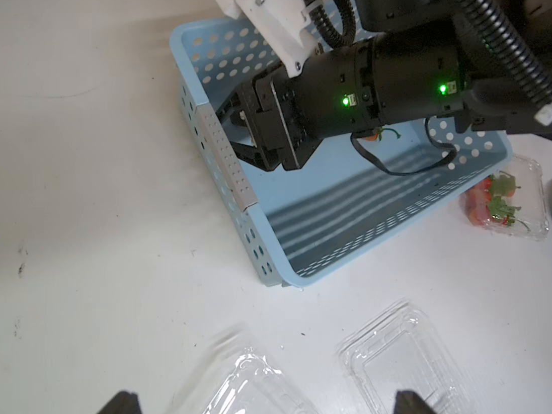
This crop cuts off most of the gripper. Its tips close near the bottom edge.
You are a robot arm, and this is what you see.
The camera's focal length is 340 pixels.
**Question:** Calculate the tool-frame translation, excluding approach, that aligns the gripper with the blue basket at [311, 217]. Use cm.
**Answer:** Right 4.4 centimeters / down 6.8 centimeters

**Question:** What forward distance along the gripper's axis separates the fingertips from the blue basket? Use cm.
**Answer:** 24.5 centimeters

